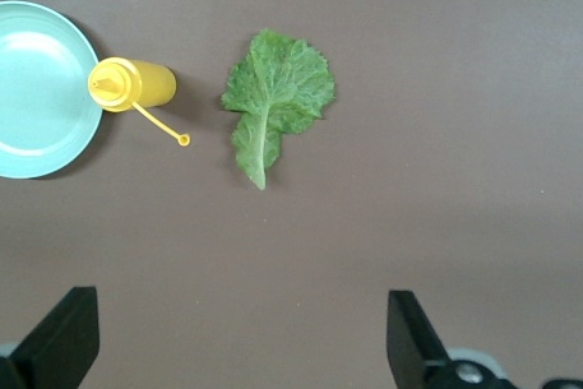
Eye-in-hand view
the yellow squeeze bottle at pixel 121,84 alignment move from the tool axis: Left by 5 inches and up by 2 inches
the lettuce leaf at pixel 281,87 forward distance from tips along the gripper's axis: 16 inches
the lettuce leaf at pixel 281,87 in-plane end effector correction: Right by 1 inch and up by 2 inches
gripper advance to level with the yellow squeeze bottle at pixel 121,84: 10 inches
